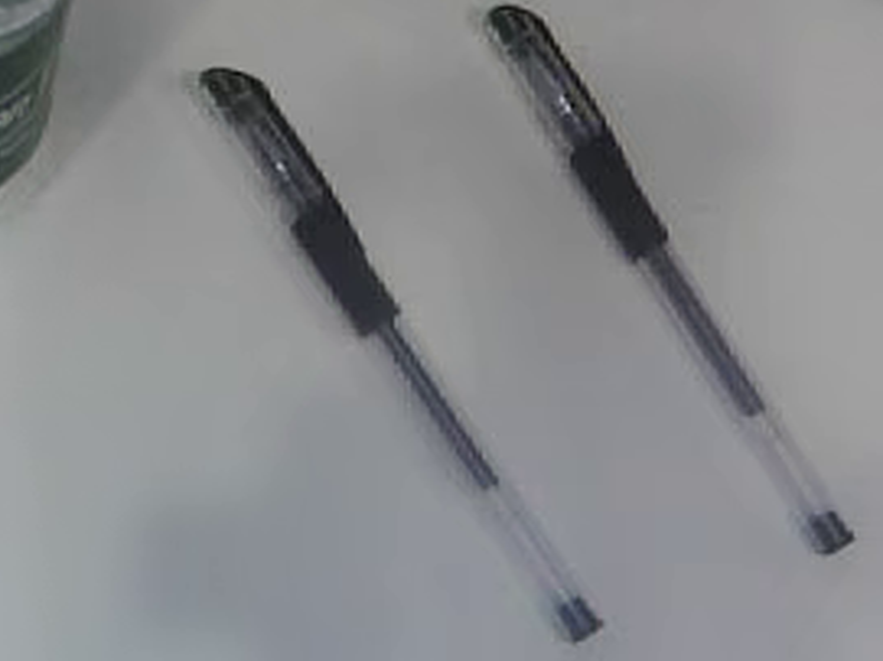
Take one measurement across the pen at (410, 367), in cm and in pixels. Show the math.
Physical size ≈ 14.9 cm
Endpoints: (221, 70), (583, 638)
Apparent size = √((583 − 221)² + (638 − 70)²) = 674 px
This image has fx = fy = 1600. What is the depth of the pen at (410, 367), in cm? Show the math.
Distance = focal length × physical size ÷ apparent size = 1600 × 14.9 ÷ 674 = 35.4 cm
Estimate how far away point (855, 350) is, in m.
0.39
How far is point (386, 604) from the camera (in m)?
0.34
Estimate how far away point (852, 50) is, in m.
0.41
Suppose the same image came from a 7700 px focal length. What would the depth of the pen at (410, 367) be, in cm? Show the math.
Distance = focal length × physical size ÷ apparent size = 7700 × 14.9 ÷ 674 = 170.2 cm
